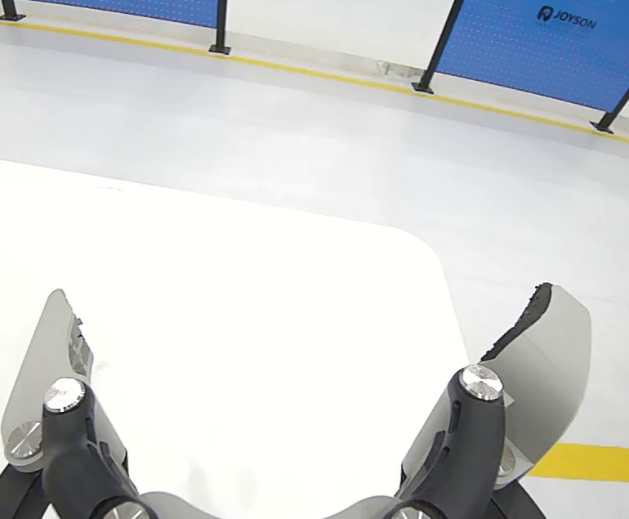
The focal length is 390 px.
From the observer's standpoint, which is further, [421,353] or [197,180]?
[197,180]

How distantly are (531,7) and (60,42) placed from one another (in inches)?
109.27

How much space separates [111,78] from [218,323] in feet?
6.822

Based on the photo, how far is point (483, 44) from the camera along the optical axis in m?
2.539

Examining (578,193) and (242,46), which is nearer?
(578,193)

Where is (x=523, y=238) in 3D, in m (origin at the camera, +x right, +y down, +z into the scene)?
(0.863, -0.081, 1.724)

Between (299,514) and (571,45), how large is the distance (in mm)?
3214

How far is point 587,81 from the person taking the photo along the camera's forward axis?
2.716 meters

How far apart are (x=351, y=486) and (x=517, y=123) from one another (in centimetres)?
289.8

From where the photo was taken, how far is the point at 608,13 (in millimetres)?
2427

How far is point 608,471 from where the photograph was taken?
1.098m

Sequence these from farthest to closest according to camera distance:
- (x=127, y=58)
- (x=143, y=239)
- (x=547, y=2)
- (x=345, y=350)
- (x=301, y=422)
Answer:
(x=547, y=2) > (x=127, y=58) > (x=143, y=239) > (x=345, y=350) > (x=301, y=422)

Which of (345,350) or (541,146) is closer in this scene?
(345,350)

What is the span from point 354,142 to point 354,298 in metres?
1.714

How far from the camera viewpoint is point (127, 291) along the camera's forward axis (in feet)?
1.056

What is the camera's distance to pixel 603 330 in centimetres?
144.7

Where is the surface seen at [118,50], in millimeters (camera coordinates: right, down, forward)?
(-1154, -1190, 2150)

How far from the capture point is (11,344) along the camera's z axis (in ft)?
0.878

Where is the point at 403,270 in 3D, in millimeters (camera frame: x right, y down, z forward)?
(83, 14, 410)

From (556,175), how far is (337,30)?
155.5 centimetres

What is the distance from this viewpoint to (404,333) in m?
0.351

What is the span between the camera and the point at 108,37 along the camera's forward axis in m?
2.255

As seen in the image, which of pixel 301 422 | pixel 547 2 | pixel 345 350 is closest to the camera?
pixel 301 422
